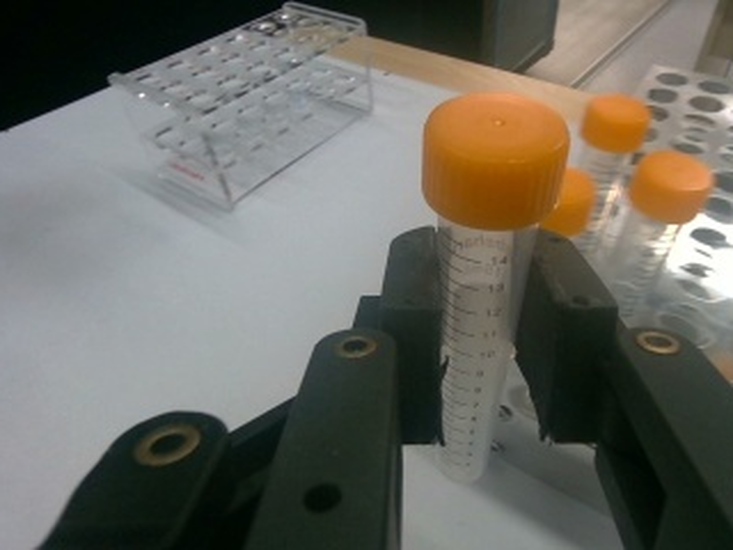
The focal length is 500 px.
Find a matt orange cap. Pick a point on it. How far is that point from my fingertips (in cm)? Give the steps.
Where the fingertips would meet: pixel (480, 303), depth ≈ 11.2 cm
Matt orange cap: pixel (670, 189), depth ≈ 13.1 cm
Forward = object depth - fingertip depth = 13.1 - 11.2 = 1.9 cm
Right of the fingertips ≈ 5.2 cm
Down from the fingertips ≈ -2.9 cm
Straight-line distance = sqrt(forward^2 + right^2 + down^2) = sqrt(1.9^2 + 5.2^2 + (-2.9)^2) = 6.2 cm
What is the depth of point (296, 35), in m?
0.353
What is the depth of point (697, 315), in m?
0.170
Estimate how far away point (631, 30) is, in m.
2.347
